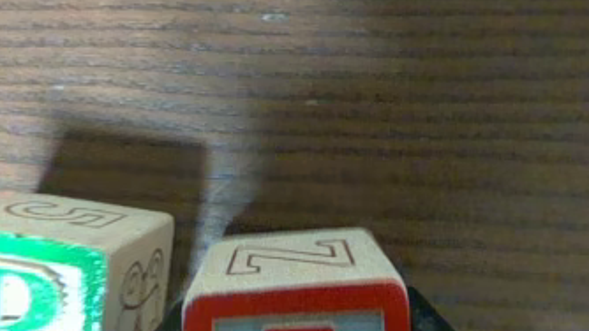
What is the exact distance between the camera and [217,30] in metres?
0.108

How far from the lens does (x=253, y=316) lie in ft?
0.255

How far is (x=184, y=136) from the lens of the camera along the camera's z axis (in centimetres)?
11.0

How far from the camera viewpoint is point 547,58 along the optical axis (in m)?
0.102

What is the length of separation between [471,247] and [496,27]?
0.040 m

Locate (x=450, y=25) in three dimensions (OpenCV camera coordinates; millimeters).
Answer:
(28, -26, 104)

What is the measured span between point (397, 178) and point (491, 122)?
2.0cm

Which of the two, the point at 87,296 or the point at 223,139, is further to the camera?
the point at 223,139

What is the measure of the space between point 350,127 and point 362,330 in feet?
0.134

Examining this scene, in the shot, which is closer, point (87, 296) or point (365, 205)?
point (87, 296)

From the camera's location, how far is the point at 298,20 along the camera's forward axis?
0.106 m

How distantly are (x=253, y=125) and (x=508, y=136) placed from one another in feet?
0.154

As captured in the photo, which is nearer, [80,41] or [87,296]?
[87,296]

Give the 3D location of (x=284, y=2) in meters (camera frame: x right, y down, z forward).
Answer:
(-0.002, -0.031, 0.106)

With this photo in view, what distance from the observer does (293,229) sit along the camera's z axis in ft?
0.359

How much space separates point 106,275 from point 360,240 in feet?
0.138

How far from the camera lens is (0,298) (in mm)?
84

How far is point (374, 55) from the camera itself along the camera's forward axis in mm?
105

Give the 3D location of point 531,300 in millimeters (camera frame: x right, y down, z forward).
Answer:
(43, 24, 106)

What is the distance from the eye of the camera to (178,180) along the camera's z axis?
0.111 m
